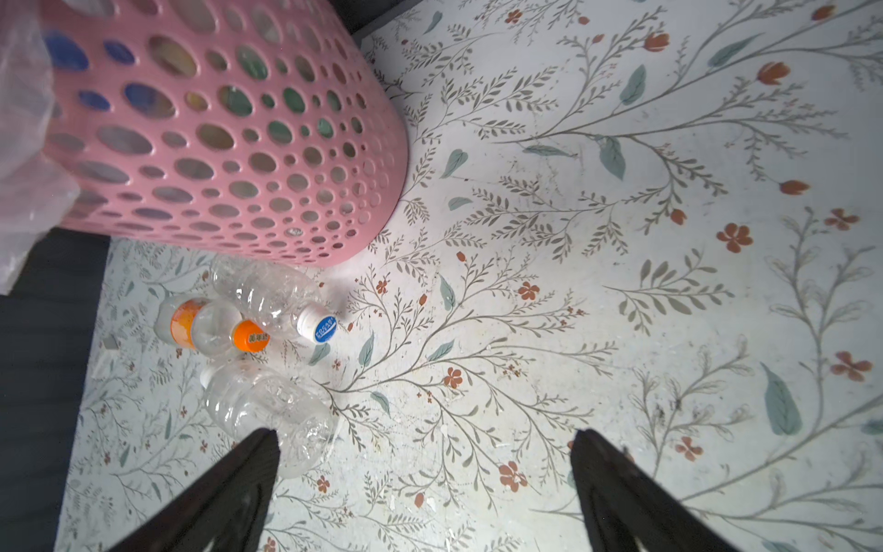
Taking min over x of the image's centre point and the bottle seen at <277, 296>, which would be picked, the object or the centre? the object
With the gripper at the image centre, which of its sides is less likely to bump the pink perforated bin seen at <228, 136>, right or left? right
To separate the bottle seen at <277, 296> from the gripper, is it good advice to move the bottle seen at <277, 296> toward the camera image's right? no
